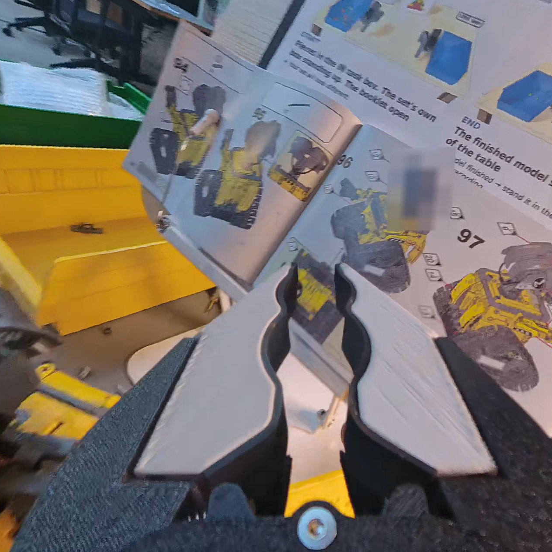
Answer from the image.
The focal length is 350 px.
Give me the depth of the yellow bin near 75,236.
Options: 0.502 m | 1.012 m
0.502 m
How do pixel 454,493 and pixel 219,220 compare, which is closer to the camera?
Options: pixel 219,220 | pixel 454,493
pixel 454,493
Tell which is farther away: pixel 266,66 or pixel 523,504.
Options: pixel 523,504 | pixel 266,66
pixel 266,66
Which is farther away in this picture, pixel 12,526 or pixel 317,249?
Options: pixel 317,249 | pixel 12,526
pixel 317,249
How far is pixel 12,526 away from pixel 523,504?
Options: 0.189 m | 0.129 m
0.189 m
